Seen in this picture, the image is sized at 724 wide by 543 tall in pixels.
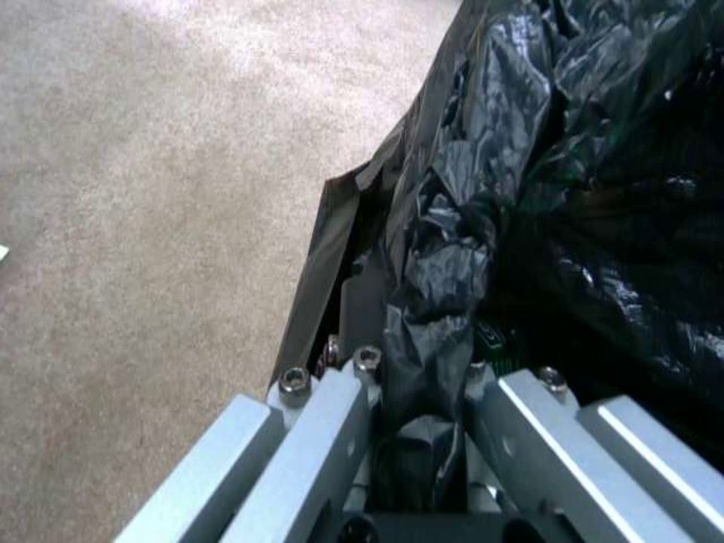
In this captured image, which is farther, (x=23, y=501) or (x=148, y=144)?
(x=148, y=144)

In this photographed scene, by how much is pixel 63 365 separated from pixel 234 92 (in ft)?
1.461

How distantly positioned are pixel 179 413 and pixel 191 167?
296 mm

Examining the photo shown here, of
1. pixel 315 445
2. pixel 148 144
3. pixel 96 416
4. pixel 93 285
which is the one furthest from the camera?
pixel 148 144

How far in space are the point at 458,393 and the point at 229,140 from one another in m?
0.584

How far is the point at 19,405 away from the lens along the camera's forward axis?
0.335 meters

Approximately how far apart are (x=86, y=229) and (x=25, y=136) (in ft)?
0.544

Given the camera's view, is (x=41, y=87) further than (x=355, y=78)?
No

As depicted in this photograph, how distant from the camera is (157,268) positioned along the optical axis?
44.3 centimetres

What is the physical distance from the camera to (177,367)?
0.389m

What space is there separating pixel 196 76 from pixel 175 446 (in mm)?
519

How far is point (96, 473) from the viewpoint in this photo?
12.70 inches

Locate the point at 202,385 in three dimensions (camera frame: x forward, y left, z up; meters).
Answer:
(0.386, 0.170, -0.094)

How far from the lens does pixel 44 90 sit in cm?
55.2

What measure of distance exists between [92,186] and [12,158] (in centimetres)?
10.2

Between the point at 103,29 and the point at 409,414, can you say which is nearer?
the point at 409,414

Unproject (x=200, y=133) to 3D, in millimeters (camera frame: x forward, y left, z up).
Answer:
(591, 263, 161)

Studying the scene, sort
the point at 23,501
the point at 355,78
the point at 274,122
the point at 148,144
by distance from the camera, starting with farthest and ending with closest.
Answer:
the point at 355,78
the point at 274,122
the point at 148,144
the point at 23,501

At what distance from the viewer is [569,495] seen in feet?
0.249

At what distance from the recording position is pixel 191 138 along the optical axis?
0.579 metres

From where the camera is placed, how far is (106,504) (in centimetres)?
31.3

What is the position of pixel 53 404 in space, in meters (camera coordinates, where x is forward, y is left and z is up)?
(0.341, 0.294, -0.098)

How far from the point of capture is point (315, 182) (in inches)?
23.49
